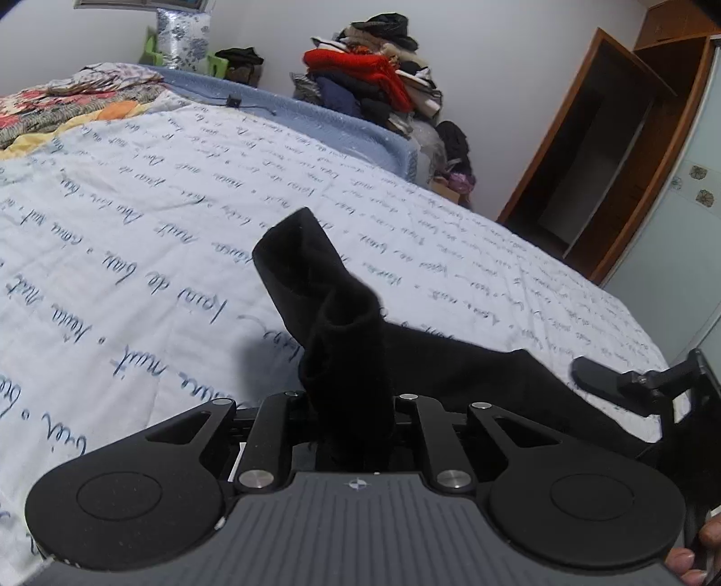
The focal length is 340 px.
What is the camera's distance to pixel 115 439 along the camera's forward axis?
0.131 m

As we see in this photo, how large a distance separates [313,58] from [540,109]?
1579 mm

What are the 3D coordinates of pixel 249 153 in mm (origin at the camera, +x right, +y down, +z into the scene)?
(-169, -243, 484)

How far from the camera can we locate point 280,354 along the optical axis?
22.0cm

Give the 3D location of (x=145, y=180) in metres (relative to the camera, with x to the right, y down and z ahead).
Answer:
(-0.242, -0.142, 0.315)

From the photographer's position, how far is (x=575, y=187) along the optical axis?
2.736 metres

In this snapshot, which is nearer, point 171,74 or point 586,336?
point 586,336

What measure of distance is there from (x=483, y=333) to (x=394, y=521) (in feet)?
1.024

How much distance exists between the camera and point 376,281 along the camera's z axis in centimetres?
33.2

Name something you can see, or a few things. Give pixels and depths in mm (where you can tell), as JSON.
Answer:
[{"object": "black pants", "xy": [342, 324]}, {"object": "wooden wardrobe", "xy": [600, 171], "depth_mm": 2535}]

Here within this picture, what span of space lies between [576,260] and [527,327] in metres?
2.406

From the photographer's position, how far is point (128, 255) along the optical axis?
0.227m

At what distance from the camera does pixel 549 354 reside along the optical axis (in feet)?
1.172

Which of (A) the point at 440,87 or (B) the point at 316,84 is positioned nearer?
(B) the point at 316,84

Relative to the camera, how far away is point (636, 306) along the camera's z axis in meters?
1.005

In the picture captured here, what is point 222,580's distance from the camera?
35 mm

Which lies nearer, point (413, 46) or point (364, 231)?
point (364, 231)

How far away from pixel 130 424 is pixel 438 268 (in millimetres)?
362
